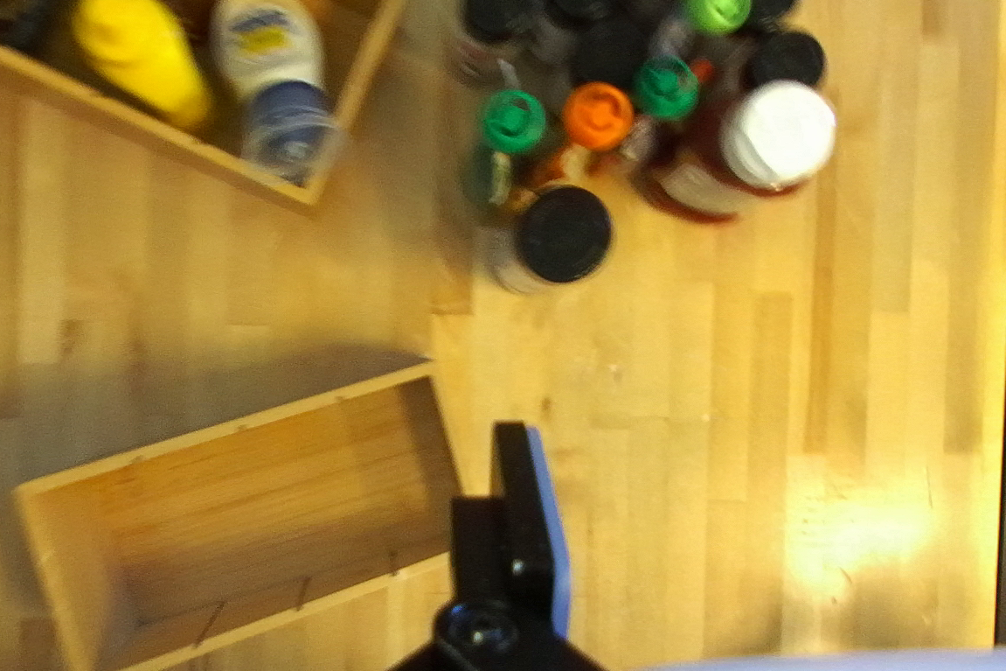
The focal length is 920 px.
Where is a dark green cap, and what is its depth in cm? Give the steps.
Location: (515, 117)
Opposite edges: (513, 90), (513, 154)
Span in pixels = 154 - 90 = 64 px
Physical span ≈ 3.3 cm
Depth = focal length * physical span / span in pixels = 920 * 3.3 / 64 = 47.4 cm
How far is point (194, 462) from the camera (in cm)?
62.6
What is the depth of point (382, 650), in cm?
64.5
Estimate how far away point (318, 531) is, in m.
0.632
